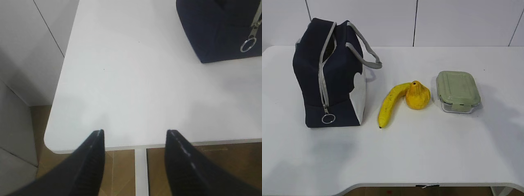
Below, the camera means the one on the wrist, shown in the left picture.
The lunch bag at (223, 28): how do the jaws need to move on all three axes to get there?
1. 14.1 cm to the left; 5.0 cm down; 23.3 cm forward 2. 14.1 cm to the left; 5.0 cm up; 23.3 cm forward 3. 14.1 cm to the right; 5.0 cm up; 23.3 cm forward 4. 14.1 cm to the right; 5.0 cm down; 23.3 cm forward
3
